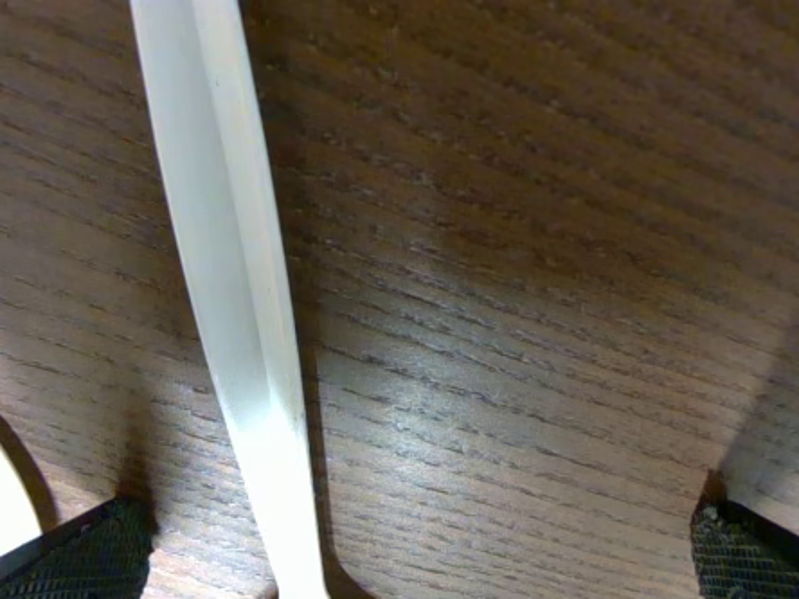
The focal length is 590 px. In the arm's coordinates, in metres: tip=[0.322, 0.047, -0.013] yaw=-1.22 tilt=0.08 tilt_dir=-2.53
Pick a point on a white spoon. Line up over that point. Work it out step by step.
White spoon: at (191, 45)
Going straight down, the gripper lands at: (409, 524)
Offset right in the image ≈ -0.022 m
Offset up in the image ≈ 0.071 m
Image right, in the arm's axes = (cos(yaw), sin(yaw)) = (cos(-1.22), sin(-1.22)) = (0.344, -0.939)
Image up, in the arm's axes = (-sin(yaw), cos(yaw)) = (0.939, 0.344)
Move = offset right × image right + offset up × image up = -0.022 × (0.344, -0.939) + 0.071 × (0.939, 0.344) = (0.059, 0.045) m
New position = tip + move = (0.322, 0.047) + (0.059, 0.045) = (0.381, 0.092) m
Distance to move = √(0.059² + 0.045²) = 0.074 m
Already lined up (within 0.02 m)? 0.074 ≥ 0.02, so no
